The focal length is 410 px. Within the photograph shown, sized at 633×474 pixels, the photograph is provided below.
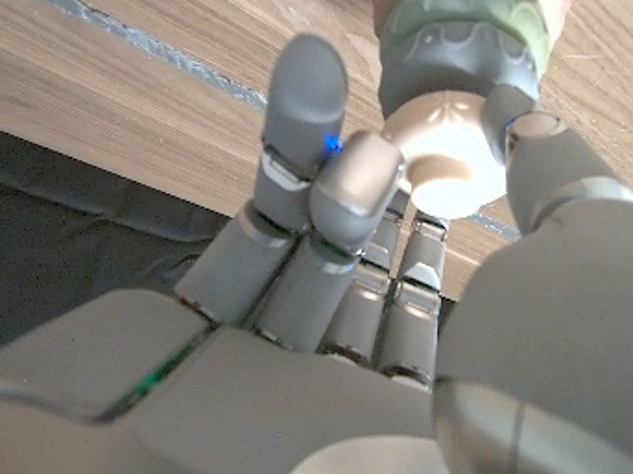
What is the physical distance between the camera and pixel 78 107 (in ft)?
1.313

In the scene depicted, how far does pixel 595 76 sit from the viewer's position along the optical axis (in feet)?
0.727

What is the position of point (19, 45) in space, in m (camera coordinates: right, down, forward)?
(-0.209, -0.127, 0.339)

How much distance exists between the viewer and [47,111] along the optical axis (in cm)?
42.0

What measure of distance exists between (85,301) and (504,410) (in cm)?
50.8

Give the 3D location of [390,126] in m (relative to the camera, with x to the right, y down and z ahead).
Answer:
(0.025, -0.034, 0.137)

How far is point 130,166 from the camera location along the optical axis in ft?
1.601

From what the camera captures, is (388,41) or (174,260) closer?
(388,41)

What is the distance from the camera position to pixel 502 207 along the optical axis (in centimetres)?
37.7

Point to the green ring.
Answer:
[460,2]

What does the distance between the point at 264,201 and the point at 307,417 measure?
55mm

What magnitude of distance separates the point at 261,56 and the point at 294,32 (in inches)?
1.36

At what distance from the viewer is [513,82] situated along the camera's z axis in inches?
5.16

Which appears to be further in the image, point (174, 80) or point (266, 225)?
point (174, 80)

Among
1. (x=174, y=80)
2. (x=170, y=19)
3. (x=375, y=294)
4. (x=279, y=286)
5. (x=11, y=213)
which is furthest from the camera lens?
(x=11, y=213)

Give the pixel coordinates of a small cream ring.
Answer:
[441,159]

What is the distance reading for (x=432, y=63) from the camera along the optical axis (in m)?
0.133

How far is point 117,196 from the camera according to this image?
0.514 metres

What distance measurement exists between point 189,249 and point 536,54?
1.534 ft
